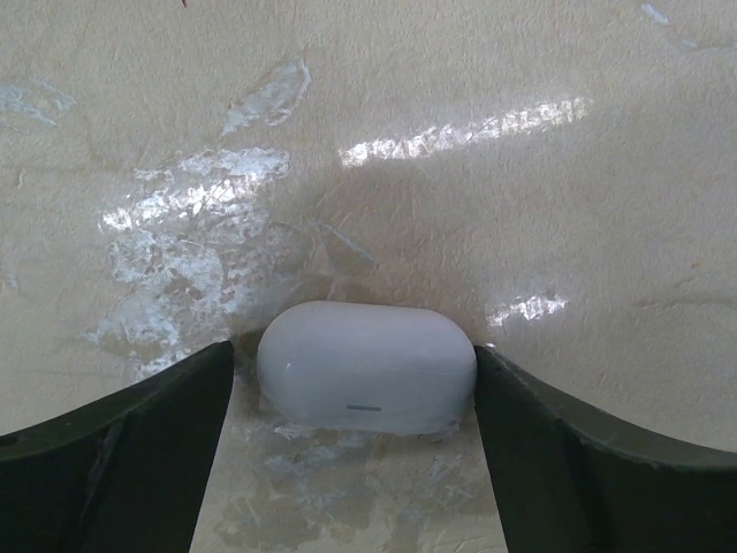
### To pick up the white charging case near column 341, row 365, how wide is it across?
3.7 cm

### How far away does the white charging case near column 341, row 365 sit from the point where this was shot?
12.7 cm

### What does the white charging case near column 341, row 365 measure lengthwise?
6.5 cm

